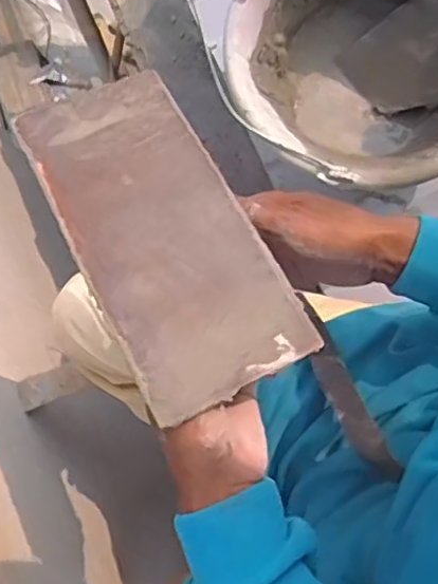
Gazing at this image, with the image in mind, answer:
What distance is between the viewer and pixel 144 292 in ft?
1.20

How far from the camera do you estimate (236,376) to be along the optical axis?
35.4 cm

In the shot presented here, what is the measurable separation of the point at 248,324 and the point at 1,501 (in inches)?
16.30

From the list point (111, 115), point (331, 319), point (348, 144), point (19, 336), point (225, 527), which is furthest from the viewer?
point (19, 336)

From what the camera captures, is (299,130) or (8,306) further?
(8,306)

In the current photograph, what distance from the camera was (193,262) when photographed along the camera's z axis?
0.38 metres

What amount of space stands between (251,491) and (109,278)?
148 millimetres

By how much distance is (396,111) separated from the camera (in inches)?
24.34

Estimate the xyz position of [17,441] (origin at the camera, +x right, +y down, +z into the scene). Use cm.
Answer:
(-24.7, 18.3, 80.3)

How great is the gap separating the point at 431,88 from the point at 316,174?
16.0 cm

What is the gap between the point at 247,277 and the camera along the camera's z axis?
1.233 ft

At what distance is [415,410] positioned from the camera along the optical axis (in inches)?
18.73

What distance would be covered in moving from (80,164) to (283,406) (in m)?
0.26

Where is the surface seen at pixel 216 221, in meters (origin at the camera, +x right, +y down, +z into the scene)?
(-0.001, -0.043, 0.387)

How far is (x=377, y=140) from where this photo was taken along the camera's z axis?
0.62m

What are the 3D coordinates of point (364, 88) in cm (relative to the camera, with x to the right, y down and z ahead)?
(14.2, -20.0, 62.4)

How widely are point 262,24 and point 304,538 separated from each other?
16.74 inches

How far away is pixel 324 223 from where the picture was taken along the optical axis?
41.0 cm

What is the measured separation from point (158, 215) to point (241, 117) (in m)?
0.19

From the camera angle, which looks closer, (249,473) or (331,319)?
(249,473)

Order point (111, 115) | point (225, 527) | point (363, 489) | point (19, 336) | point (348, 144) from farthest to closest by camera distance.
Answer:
point (19, 336)
point (348, 144)
point (363, 489)
point (111, 115)
point (225, 527)

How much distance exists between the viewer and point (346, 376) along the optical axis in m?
0.51

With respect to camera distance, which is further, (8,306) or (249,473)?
(8,306)
